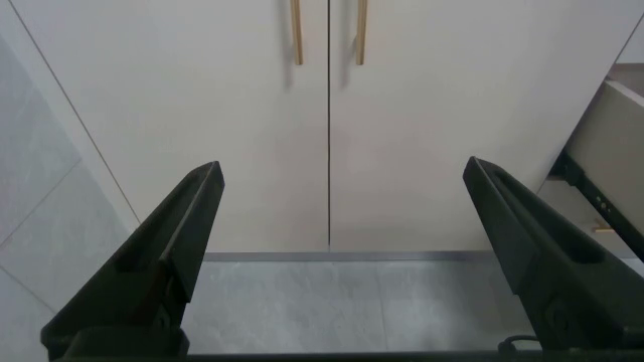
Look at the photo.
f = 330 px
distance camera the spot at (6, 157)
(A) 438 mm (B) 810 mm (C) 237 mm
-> (A)
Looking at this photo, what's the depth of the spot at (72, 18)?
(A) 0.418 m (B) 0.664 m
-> (A)
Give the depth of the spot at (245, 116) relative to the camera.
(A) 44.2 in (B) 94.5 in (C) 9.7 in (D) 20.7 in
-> (D)
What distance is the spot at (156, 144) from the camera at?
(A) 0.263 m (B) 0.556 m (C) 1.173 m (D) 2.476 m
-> (B)
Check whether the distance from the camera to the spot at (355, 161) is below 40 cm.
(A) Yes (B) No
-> (B)
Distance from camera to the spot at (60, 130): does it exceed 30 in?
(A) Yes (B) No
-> (B)
